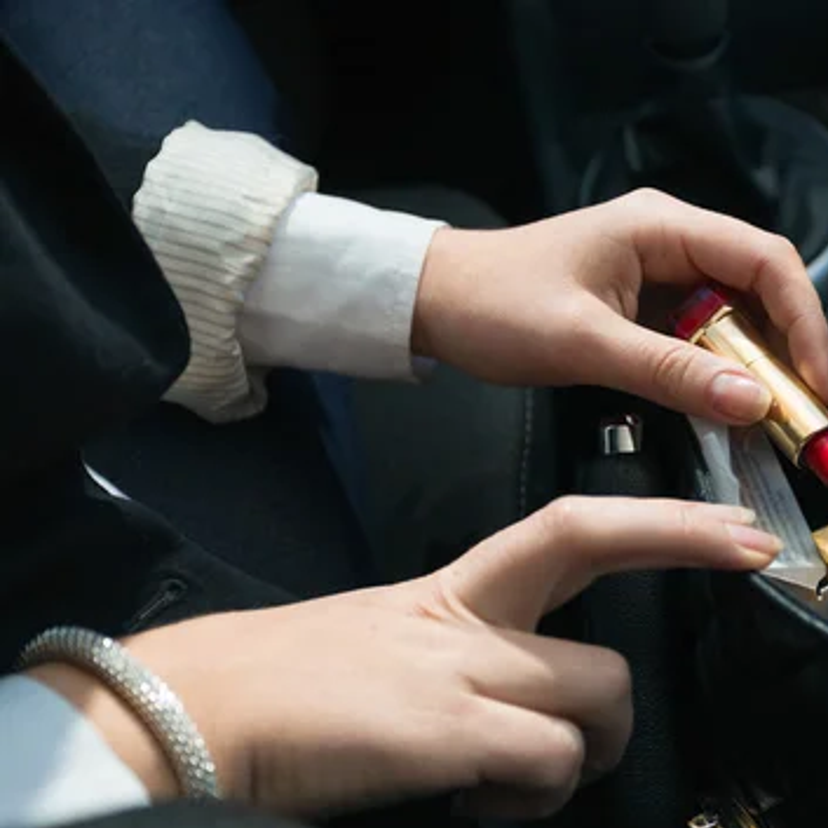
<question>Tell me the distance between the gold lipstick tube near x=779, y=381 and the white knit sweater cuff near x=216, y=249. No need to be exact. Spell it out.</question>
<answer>one hundred ninety-eight millimetres</answer>
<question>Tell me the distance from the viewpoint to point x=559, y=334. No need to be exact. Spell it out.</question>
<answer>six hundred eighteen millimetres</answer>
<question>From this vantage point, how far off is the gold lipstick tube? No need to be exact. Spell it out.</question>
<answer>five hundred seventy-eight millimetres</answer>
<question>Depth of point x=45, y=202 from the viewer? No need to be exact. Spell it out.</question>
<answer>five hundred fifty-six millimetres</answer>
